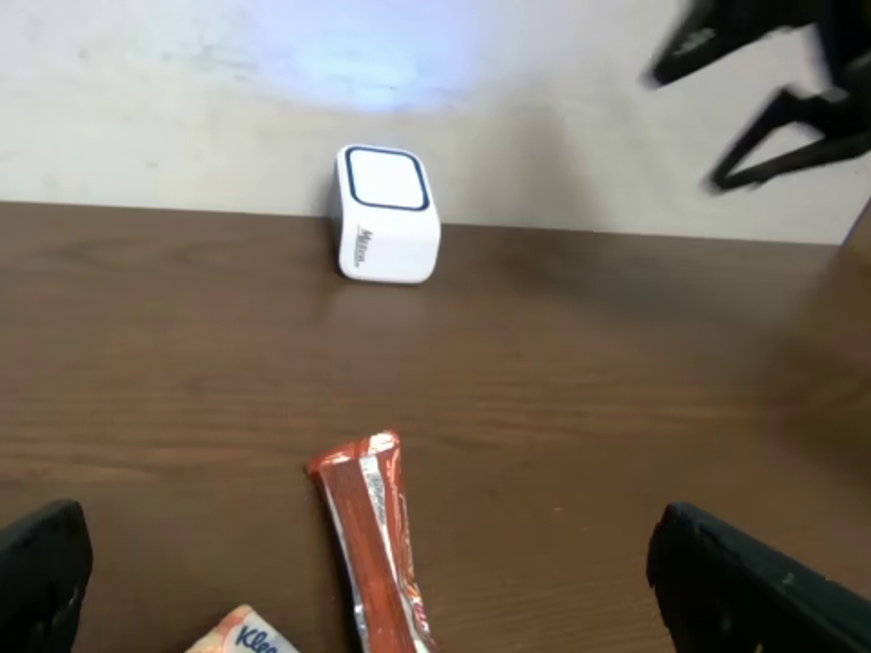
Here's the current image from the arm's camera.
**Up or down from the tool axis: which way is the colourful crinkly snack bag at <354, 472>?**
down

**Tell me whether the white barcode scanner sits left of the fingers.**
nope

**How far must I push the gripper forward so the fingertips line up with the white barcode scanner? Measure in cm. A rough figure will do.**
roughly 42 centimetres

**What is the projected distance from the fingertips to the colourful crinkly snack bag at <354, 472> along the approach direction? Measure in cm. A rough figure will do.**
roughly 17 centimetres

